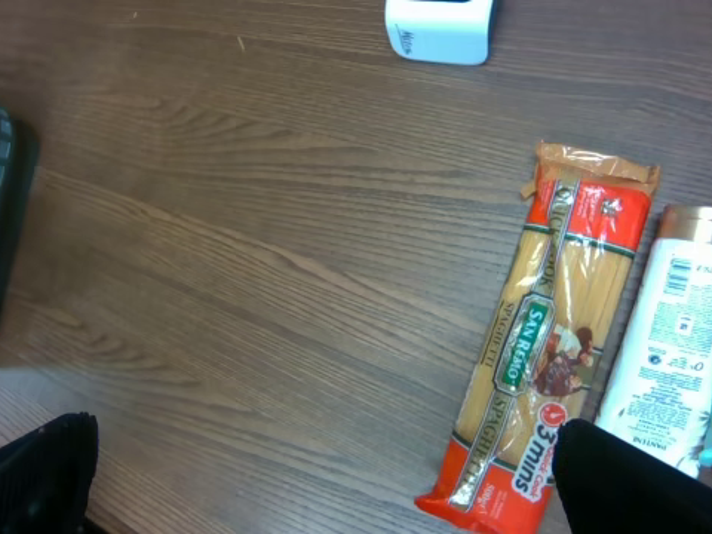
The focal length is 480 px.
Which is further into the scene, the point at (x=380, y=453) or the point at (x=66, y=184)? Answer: The point at (x=66, y=184).
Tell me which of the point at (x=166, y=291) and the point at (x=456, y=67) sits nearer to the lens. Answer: The point at (x=456, y=67).
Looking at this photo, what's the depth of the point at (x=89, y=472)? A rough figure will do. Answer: 4 inches.
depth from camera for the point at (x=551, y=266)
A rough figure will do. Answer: 15 inches.
